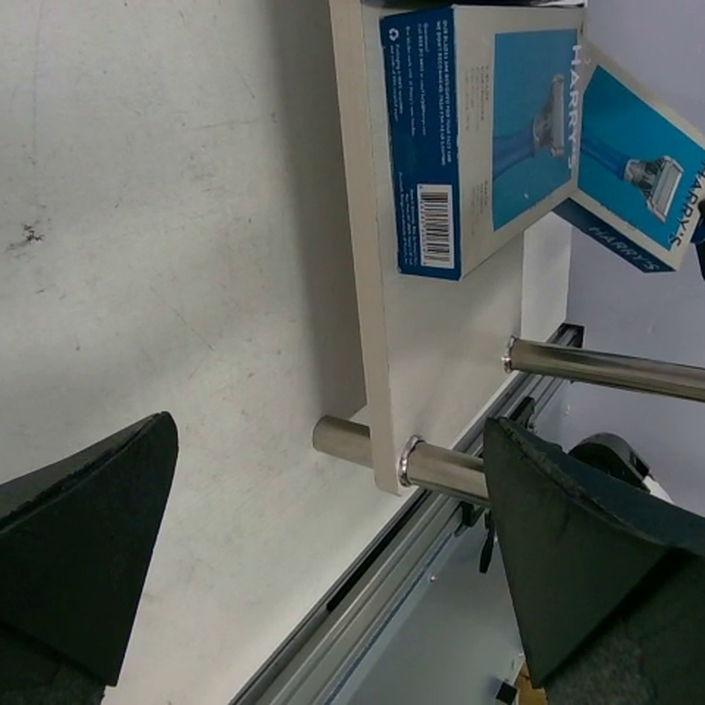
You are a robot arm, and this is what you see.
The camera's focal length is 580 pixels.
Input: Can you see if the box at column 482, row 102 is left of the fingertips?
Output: Nope.
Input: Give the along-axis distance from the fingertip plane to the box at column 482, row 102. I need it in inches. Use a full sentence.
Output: Depth-wise, along the approach, the box at column 482, row 102 lies in front of the fingers by 6.7 in.
